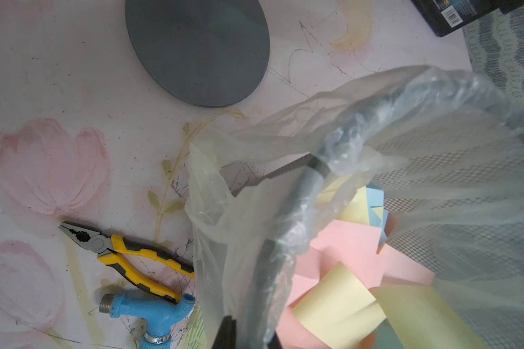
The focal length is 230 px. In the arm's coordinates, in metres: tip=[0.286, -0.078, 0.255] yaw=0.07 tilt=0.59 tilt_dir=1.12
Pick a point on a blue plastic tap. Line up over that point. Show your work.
Blue plastic tap: at (162, 313)
Spot straight below the gripper: (191, 244)
Gap right in the picture: about -0.037 m
Gap up in the picture: about -0.077 m
Picture right, in the arm's axes = (cos(yaw), sin(yaw)) = (cos(0.07), sin(0.07)) = (0.998, 0.070)
Picture up, in the arm's axes = (-sin(yaw), cos(yaw)) = (-0.070, 0.998)
Move = gap right * picture right + gap up * picture up = -0.037 * (0.998, 0.070) + (-0.077) * (-0.070, 0.998) = (-0.032, -0.079) m
Target = tip + move = (0.286, -0.078) + (-0.032, -0.079) = (0.254, -0.157) m
Length of the move = sqrt((-0.032)^2 + (-0.079)^2) = 0.085 m
Already lined up (within 0.02 m)? 0.085 >= 0.02, so no
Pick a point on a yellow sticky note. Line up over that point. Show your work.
Yellow sticky note: at (435, 335)
Spot straight below the gripper: (191, 244)
Gap right in the picture: about 0.171 m
Gap up in the picture: about -0.048 m
Picture right, in the arm's axes = (cos(yaw), sin(yaw)) = (cos(0.07), sin(0.07)) = (0.998, 0.070)
Picture up, in the arm's axes = (-sin(yaw), cos(yaw)) = (-0.070, 0.998)
Move = gap right * picture right + gap up * picture up = 0.171 * (0.998, 0.070) + (-0.048) * (-0.070, 0.998) = (0.174, -0.036) m
Target = tip + move = (0.286, -0.078) + (0.174, -0.036) = (0.460, -0.114) m
Length of the move = sqrt(0.174^2 + (-0.036)^2) = 0.178 m
Already lined up (within 0.02 m)? 0.178 >= 0.02, so no
